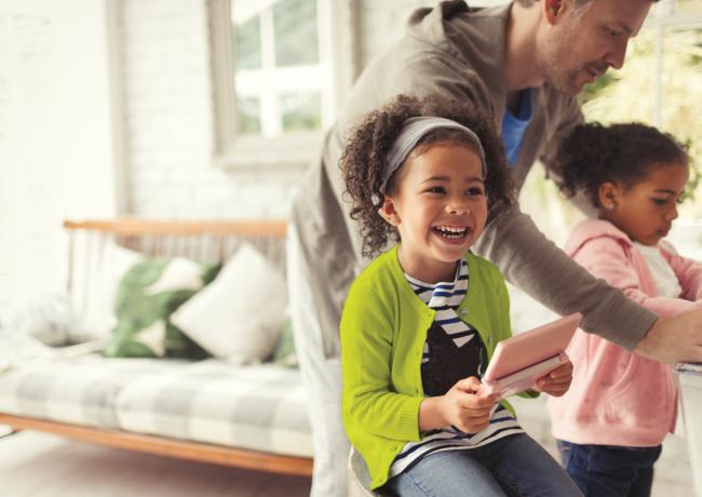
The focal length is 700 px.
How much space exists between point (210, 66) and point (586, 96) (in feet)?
5.70

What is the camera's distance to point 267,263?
119 inches

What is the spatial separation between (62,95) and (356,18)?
5.39 ft

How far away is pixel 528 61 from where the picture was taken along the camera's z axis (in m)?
1.39

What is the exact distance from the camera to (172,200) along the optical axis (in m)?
3.56

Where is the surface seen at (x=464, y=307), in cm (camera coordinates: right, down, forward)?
(16, 8, 101)

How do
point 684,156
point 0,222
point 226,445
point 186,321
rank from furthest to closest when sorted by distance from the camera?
point 0,222, point 186,321, point 226,445, point 684,156

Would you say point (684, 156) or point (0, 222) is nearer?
point (684, 156)

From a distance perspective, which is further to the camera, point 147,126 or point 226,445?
point 147,126

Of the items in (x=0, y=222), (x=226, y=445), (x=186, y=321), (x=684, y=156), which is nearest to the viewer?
(x=684, y=156)

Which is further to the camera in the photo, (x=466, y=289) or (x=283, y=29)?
(x=283, y=29)

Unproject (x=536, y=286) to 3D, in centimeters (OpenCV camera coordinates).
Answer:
(30, 6, 116)

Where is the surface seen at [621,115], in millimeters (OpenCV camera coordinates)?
(967, -477, 2516)

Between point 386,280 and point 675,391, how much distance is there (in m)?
0.70

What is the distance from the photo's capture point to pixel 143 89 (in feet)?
11.7

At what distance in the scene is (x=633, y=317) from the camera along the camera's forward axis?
1.10m

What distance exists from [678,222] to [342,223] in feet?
4.88

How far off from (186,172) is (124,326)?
874 millimetres

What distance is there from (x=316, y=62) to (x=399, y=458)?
2460 mm

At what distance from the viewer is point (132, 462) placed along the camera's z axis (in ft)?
9.86

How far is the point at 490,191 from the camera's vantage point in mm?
1121

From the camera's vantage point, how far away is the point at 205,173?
3467 millimetres

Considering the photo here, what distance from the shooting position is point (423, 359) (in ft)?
3.21
